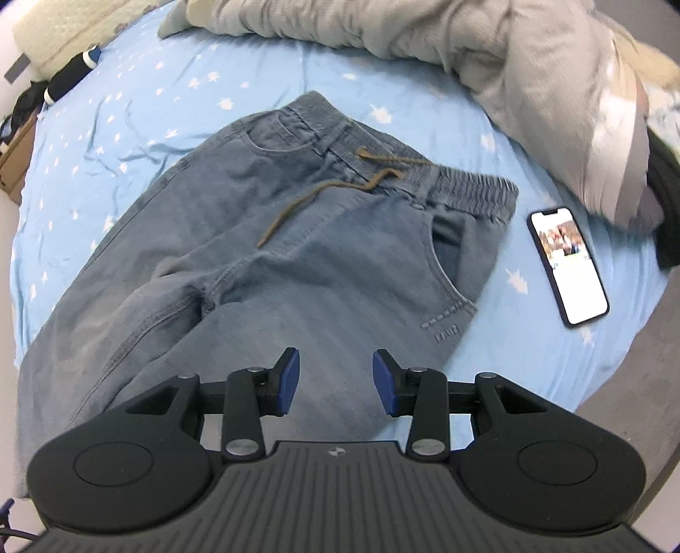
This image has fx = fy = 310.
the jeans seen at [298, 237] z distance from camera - 30.0 cm.
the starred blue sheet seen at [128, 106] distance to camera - 55.9 cm.
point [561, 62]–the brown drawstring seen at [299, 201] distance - 34.7 cm.
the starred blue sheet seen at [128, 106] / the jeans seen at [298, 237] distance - 66.0 cm.
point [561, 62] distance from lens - 22.3 cm.
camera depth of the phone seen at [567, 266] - 29.2 cm.
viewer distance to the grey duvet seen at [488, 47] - 29.8 cm.
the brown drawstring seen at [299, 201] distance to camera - 32.4 cm.
